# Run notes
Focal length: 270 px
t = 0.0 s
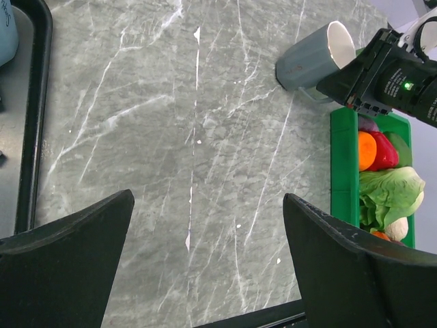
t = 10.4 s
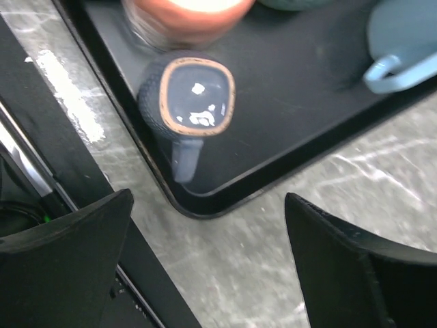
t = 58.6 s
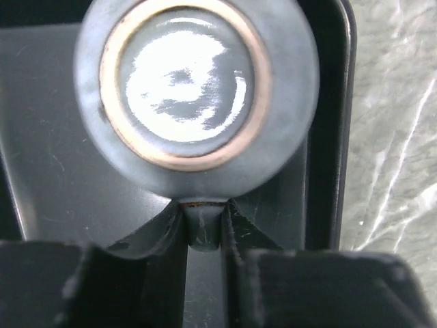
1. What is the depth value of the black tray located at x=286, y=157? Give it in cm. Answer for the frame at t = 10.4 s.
Looking through the camera, the black tray located at x=286, y=157 is about 26.5 centimetres away.
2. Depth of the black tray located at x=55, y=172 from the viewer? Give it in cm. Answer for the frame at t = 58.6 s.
From where the picture was taken, the black tray located at x=55, y=172 is about 18.7 centimetres away.
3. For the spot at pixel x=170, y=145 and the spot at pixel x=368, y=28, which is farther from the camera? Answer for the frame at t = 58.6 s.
Of the spot at pixel x=170, y=145 and the spot at pixel x=368, y=28, the more remote from the camera is the spot at pixel x=368, y=28.
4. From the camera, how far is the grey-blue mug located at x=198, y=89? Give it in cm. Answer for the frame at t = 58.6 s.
The picture puts the grey-blue mug located at x=198, y=89 at a depth of 9.7 centimetres.
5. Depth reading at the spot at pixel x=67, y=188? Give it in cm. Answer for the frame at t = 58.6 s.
The z-distance from the camera to the spot at pixel x=67, y=188 is 19.0 centimetres.
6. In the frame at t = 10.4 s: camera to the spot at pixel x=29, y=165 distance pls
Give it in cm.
The camera's distance to the spot at pixel x=29, y=165 comes out to 21.3 centimetres.
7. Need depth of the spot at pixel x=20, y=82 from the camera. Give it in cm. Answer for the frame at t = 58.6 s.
Looking through the camera, the spot at pixel x=20, y=82 is about 17.1 centimetres away.
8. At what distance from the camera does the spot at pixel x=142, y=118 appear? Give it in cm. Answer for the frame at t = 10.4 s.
Measured from the camera, the spot at pixel x=142, y=118 is 22.2 centimetres away.
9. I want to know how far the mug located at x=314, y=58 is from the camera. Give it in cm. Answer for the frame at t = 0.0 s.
Relative to the camera, the mug located at x=314, y=58 sits at a depth of 40.0 centimetres.
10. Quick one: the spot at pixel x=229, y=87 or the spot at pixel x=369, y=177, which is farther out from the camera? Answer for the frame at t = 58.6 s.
Of the spot at pixel x=369, y=177 and the spot at pixel x=229, y=87, the one sitting further away is the spot at pixel x=369, y=177.
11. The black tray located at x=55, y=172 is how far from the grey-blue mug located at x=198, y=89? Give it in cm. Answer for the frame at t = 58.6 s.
distance from the grey-blue mug located at x=198, y=89 to the black tray located at x=55, y=172 is roughly 14.3 centimetres
